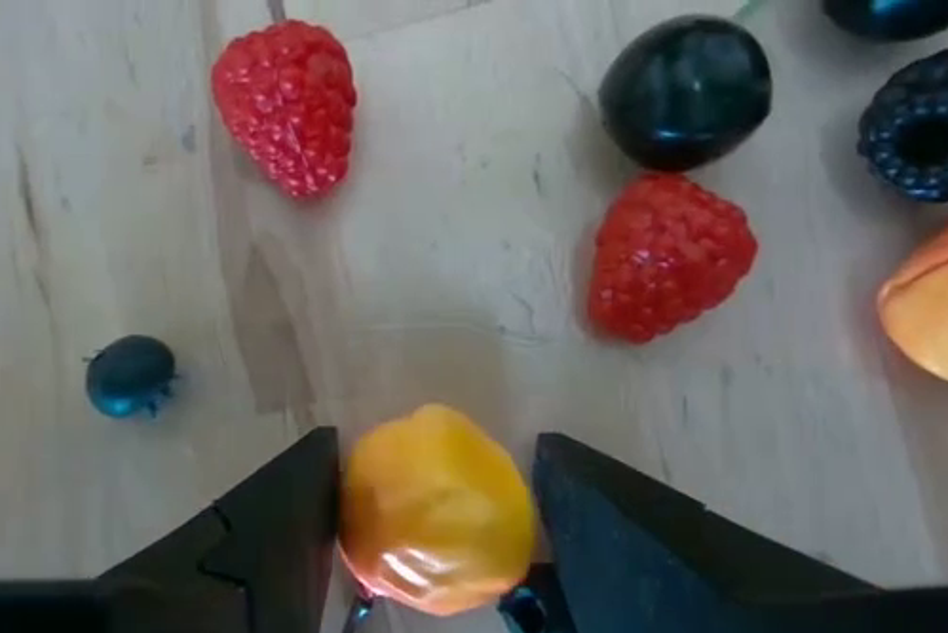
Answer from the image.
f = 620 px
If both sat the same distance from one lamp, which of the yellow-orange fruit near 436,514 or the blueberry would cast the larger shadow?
The yellow-orange fruit.

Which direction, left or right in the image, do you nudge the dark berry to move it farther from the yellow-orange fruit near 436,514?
Right.

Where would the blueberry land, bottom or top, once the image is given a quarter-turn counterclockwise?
Bottom.

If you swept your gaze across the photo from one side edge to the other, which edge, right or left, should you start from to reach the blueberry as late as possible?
Right.

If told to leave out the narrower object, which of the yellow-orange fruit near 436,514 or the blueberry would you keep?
The yellow-orange fruit.

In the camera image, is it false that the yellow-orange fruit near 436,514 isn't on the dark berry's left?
Yes.

